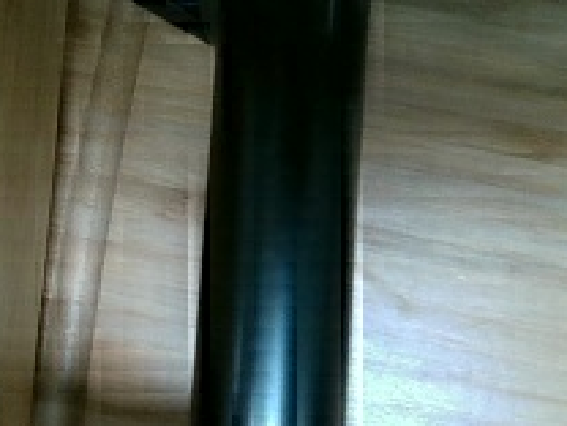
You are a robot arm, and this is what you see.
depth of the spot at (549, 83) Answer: It's about 7.4 inches away.
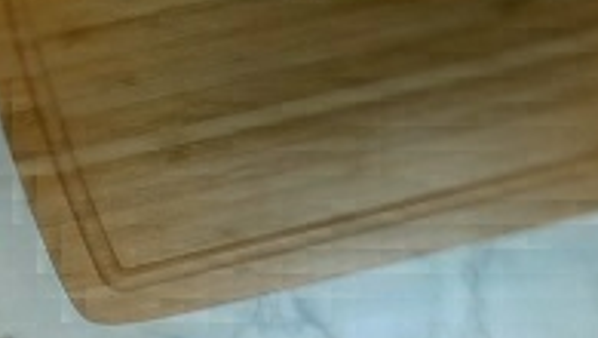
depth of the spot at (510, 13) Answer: It's about 16.1 inches away.
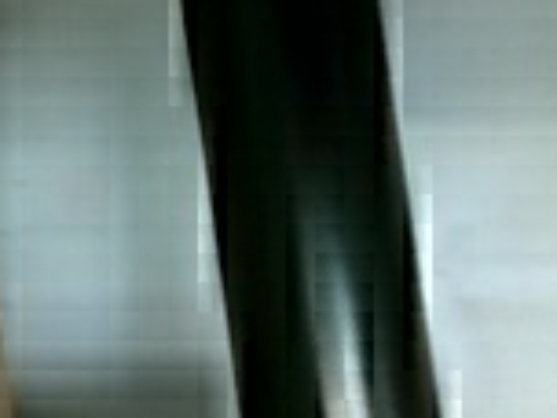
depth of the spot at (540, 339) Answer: It's about 8.1 inches away.
